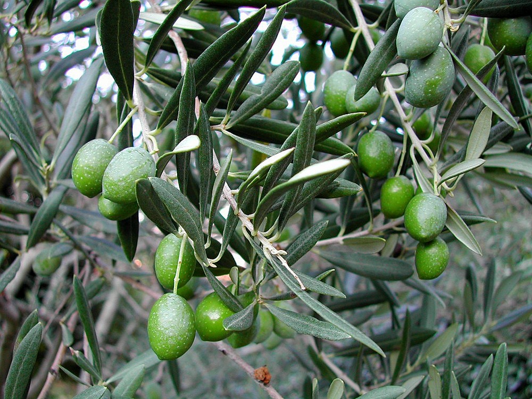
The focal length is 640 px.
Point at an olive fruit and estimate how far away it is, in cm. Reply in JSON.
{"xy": [171, 326], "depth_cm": 23.0}
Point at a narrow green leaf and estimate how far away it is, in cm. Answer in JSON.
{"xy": [185, 124], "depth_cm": 24.3}
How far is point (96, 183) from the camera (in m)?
0.252
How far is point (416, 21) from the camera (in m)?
0.238
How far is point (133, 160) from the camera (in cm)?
23.3
